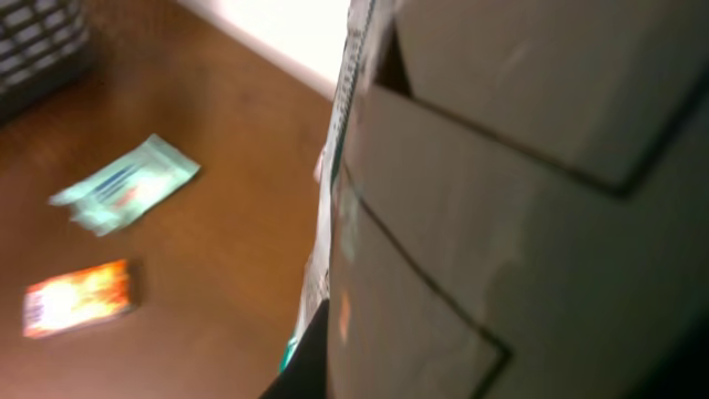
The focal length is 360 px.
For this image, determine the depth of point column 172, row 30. 60.1 cm, roughly.
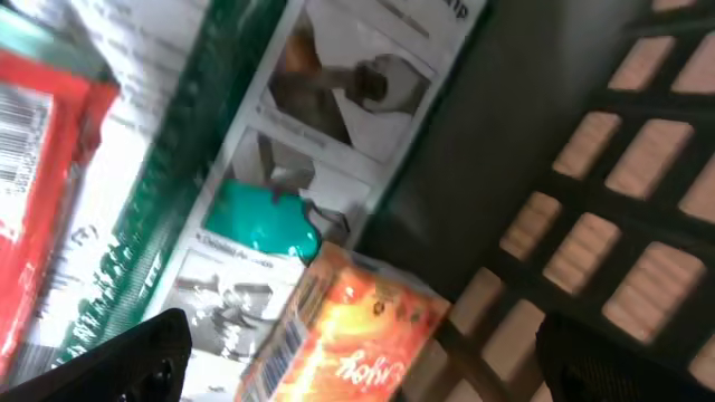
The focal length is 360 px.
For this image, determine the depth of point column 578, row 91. 14.1 cm, roughly.
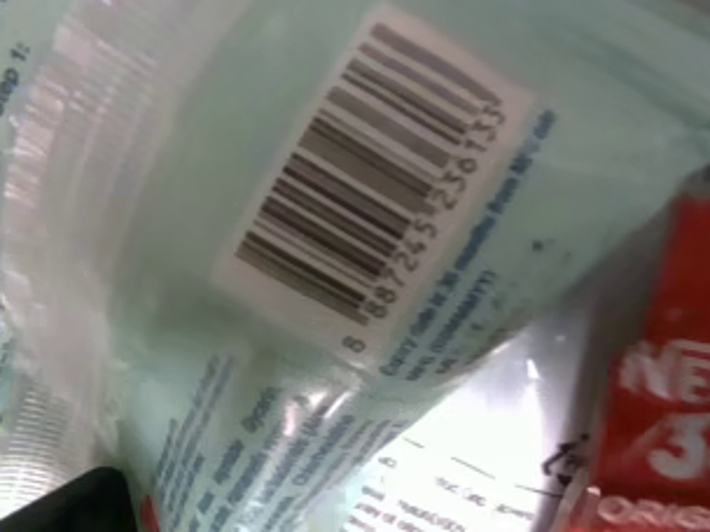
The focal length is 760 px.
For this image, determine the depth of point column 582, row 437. 9.3 cm, roughly.
